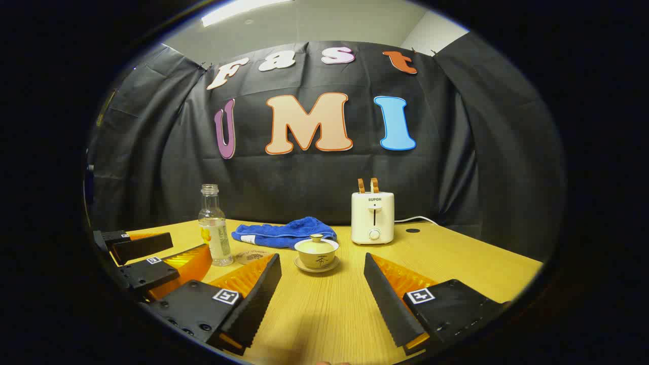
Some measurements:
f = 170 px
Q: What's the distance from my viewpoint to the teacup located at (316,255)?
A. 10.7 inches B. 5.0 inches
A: A
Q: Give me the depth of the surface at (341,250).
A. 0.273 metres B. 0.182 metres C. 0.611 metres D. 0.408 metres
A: D
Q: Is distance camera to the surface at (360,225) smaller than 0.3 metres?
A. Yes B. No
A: B
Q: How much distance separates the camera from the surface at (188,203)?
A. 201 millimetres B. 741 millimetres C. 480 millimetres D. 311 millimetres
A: B
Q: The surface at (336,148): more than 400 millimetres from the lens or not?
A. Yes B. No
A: A
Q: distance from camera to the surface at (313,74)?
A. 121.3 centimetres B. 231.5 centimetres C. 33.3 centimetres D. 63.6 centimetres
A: D
